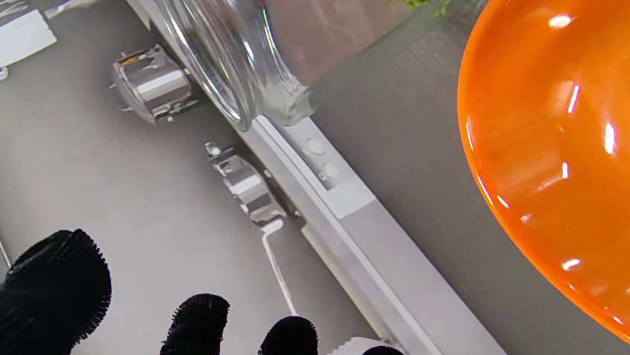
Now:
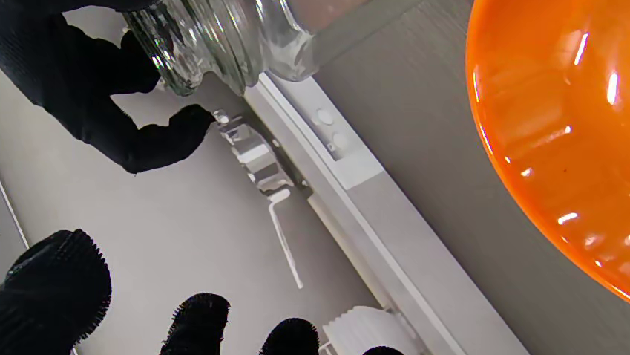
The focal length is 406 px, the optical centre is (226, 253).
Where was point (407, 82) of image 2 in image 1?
[397, 116]
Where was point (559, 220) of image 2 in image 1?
[563, 266]
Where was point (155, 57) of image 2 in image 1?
moved
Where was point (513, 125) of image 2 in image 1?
[509, 170]
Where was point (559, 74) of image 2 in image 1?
[553, 122]
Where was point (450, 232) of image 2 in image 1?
[444, 261]
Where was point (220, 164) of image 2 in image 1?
[213, 195]
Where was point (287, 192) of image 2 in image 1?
[280, 223]
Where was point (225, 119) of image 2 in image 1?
[216, 151]
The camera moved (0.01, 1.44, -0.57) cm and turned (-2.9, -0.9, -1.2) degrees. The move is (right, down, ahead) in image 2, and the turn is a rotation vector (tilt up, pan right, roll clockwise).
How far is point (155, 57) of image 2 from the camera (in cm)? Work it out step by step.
In image 1: it moved, so can't triangulate
Estimated depth ~ 22.7 cm
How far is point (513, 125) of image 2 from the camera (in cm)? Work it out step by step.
In image 1: (509, 170)
Lens distortion: small
With the camera's turn undone = (509, 170) rotated by (2.9, 0.9, 1.2) degrees = (524, 153)
Disparity in y = 153 - 125 = 28 px
Pixels from centre = 153 - 253 = -100 px
Depth = (focal length * move down - pixels from centre * move ahead) / disparity = (406 * 1.44 - (-100) * (-0.57)) / 28 = (584.64 - 57) / 28 = 527.64 / 28 = 18.8 cm
